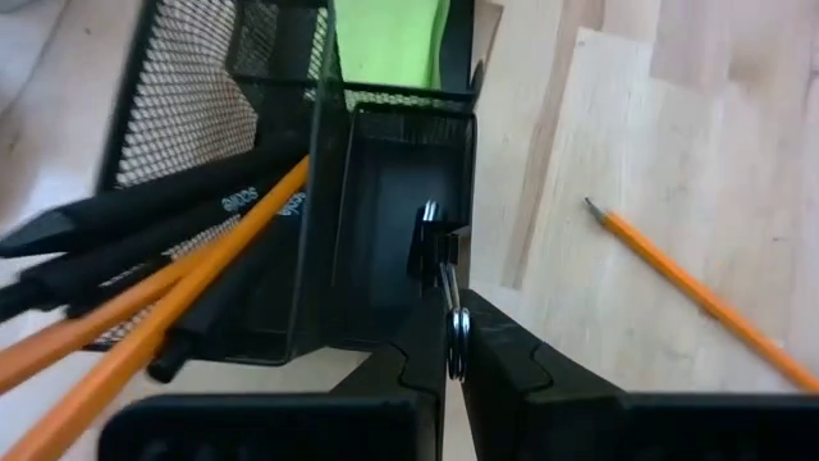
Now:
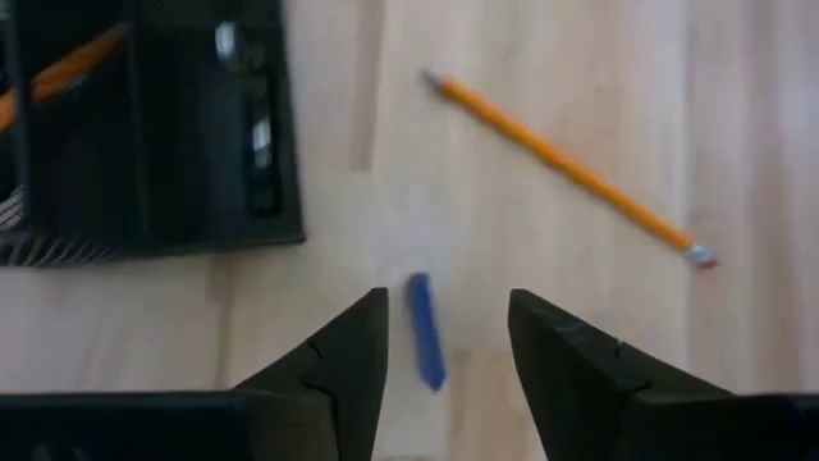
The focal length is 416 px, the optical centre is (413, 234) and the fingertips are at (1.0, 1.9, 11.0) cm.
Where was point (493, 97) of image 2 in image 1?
[654, 240]
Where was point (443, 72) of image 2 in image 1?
[604, 205]
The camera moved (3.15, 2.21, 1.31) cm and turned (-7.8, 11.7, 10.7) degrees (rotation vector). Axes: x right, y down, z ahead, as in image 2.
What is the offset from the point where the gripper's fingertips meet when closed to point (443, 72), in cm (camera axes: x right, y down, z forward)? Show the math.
Match in image 1: (604, 205)
Lens distortion: small
With the camera's turn undone = (604, 205) rotated by (7.8, -11.7, -10.7) degrees = (499, 125)
Shift in x = 499 − 443 = 56 px
Pixels from centre = 499 − 413 = 86 px
Depth = (focal length × move right − pixels from centre × move ahead) / shift = (416 × 3.15 − 86 × 1.31) / 56 = (1310.4 − 112.66) / 56 = 1197.74 / 56 = 21.4 cm
Right of the camera = (x − centre x) × depth / focal length = (443 − 413) × 21.4 / 416 = 1.5 cm
Down from the camera = (y − centre y) × depth / focal length = (72 − 234) × 21.4 / 416 = -8.3 cm
From the fingertips = (right, down, depth) − fingertips = (1.5, -8.3, 21.4) − (1.0, 1.9, 11.0) = (0.5, -10.2, 10.4) cm
Between the fingers? no
